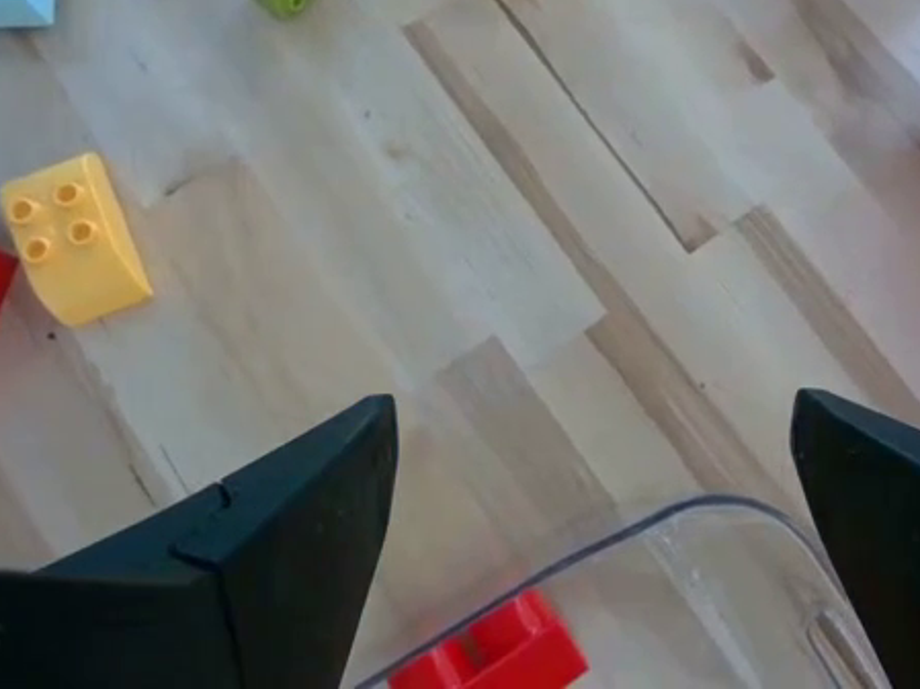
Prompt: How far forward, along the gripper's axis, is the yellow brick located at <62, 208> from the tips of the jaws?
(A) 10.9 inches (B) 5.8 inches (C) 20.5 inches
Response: B

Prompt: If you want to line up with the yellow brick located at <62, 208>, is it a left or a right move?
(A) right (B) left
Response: B

